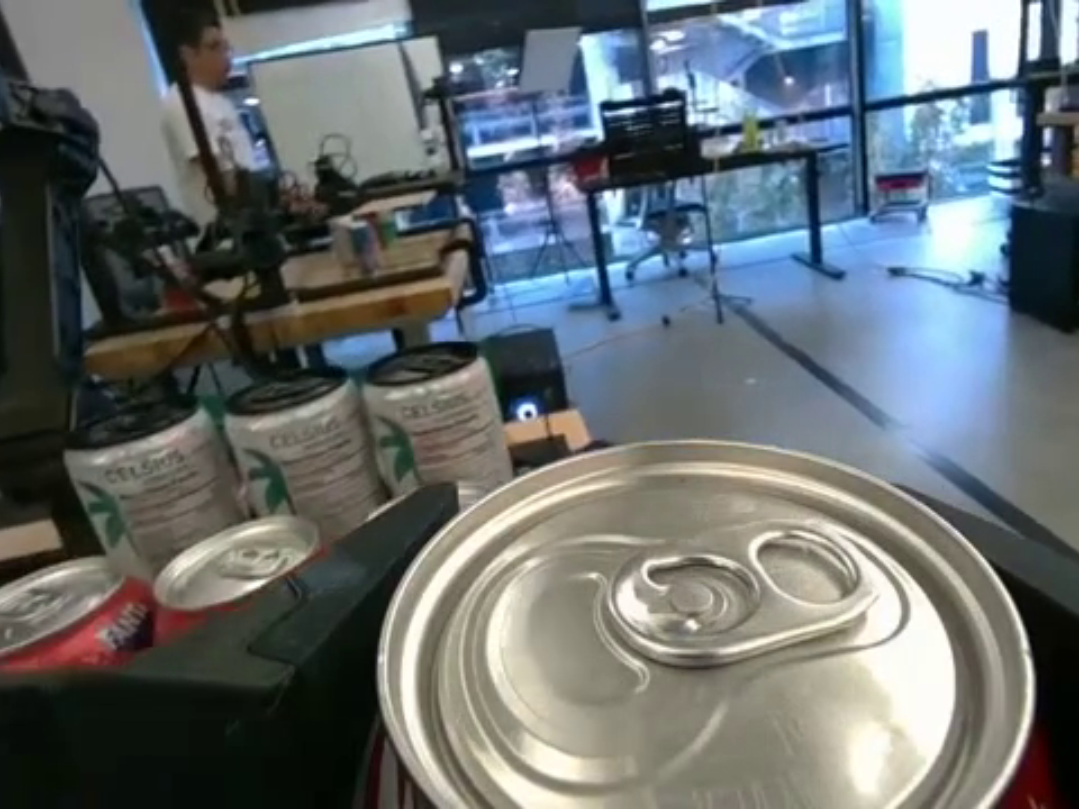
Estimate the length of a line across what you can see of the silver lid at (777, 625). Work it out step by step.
Actual size: about 6.2 cm
Endpoints: (385, 625), (1021, 625)
Size in pixels = 1021 - 385 = 636 px
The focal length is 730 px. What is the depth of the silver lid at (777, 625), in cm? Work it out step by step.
Depth = focal length * actual size / size in pixels = 730 * 6.2 / 636 = 7.1 cm
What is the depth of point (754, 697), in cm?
6.5
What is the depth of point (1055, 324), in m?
3.040
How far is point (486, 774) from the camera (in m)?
0.060
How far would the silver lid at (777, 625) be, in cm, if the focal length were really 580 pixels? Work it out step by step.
Depth = focal length * actual size / size in pixels = 580 * 6.2 / 636 = 5.7 cm
